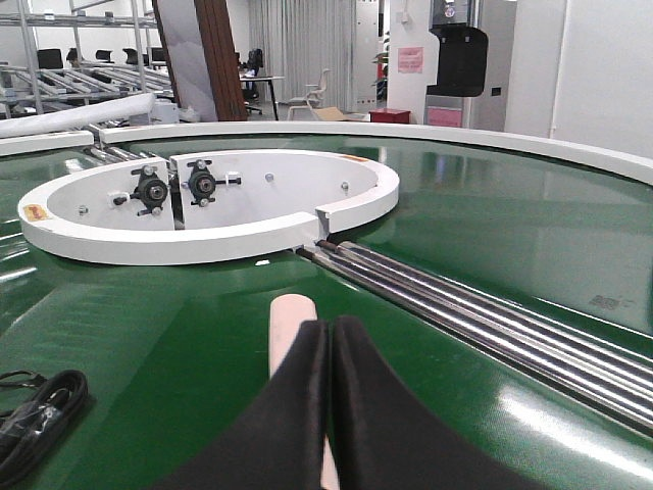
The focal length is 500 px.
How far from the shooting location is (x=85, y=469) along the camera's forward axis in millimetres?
328

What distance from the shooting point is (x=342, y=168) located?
3.592 feet

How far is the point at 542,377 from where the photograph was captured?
41.9 cm

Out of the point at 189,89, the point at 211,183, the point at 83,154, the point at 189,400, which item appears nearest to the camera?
the point at 189,400

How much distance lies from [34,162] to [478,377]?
4.074ft

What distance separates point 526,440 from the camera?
1.149ft

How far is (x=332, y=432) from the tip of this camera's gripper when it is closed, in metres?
0.025

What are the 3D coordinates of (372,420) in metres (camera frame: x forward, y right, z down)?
(0.078, 0.007, 0.030)

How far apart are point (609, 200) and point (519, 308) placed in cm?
48.9

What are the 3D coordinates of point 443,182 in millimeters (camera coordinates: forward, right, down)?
(1060, 243, -95)

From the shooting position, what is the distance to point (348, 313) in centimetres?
52.2

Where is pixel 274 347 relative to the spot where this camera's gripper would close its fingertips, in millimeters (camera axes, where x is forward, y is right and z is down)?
(241, -38, 56)

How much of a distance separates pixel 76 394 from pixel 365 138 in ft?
4.367

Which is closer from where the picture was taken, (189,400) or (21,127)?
(189,400)

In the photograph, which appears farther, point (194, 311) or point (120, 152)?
point (120, 152)

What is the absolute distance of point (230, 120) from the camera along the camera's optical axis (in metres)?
2.121

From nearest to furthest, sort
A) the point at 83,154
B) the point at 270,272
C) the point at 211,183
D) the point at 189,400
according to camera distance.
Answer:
the point at 189,400, the point at 270,272, the point at 211,183, the point at 83,154

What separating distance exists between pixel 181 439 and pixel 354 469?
1.075ft

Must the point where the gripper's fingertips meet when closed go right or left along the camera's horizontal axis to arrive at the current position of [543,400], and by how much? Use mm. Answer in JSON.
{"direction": "right", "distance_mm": 166}

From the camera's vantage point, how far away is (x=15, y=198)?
0.947 metres

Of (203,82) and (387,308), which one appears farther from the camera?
(203,82)

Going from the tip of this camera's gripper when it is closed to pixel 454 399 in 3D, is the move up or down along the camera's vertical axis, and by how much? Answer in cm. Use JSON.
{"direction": "down", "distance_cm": 10.3}

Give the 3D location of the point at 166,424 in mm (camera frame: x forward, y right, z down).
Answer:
(371, -117, 144)

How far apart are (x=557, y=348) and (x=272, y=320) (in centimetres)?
26.0

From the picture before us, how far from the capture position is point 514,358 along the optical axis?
0.442 meters

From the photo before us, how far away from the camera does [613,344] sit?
0.466 meters
